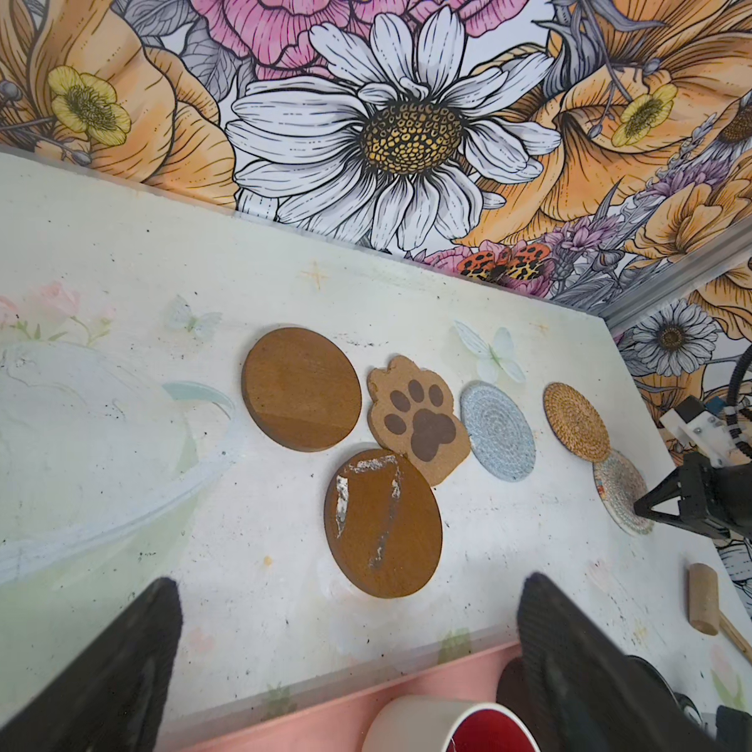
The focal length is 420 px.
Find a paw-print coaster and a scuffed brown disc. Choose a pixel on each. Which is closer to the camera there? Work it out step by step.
Paw-print coaster: at (415, 427), depth: about 41.9 cm
Scuffed brown disc: at (382, 518), depth: about 34.8 cm
Comparison: 34.8 < 41.9
Closer to the camera: scuffed brown disc
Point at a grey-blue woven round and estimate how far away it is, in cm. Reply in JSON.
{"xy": [499, 432], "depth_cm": 47.4}
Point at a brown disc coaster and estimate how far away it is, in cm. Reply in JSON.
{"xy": [578, 427], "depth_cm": 56.0}
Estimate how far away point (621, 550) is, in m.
0.493
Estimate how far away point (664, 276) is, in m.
0.717
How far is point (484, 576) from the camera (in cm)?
38.3
